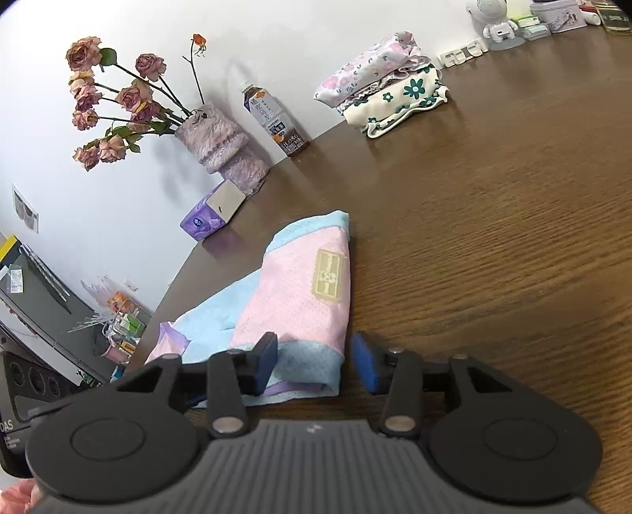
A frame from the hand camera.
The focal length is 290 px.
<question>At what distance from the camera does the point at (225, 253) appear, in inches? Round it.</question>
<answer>Approximately 19 in.</answer>
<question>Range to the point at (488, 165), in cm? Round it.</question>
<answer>Approximately 20 cm.</answer>
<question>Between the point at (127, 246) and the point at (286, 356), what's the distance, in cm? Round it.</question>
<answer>Approximately 143 cm.</answer>
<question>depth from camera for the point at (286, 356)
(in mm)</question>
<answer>Approximately 153 mm.</answer>
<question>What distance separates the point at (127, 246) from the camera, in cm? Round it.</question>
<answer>Approximately 125 cm.</answer>
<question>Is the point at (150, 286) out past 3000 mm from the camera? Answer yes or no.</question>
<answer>No.</answer>
